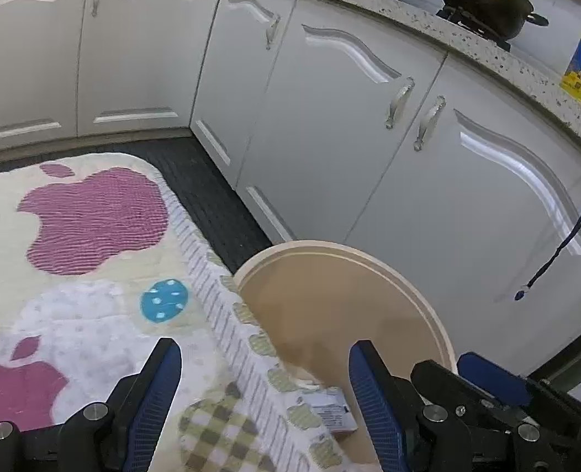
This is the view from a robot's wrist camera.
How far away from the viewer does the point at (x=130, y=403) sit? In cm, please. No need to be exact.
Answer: 7 centimeters.
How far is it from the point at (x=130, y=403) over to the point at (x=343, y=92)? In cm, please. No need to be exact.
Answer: 70 centimeters.
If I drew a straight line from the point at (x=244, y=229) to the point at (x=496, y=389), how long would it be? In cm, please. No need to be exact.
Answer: 91 centimeters.
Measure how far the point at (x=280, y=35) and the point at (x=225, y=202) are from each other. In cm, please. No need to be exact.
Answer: 56 centimeters.
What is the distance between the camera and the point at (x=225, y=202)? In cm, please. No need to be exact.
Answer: 111 centimeters.
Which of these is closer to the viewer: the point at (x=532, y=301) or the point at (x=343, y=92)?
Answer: The point at (x=532, y=301).
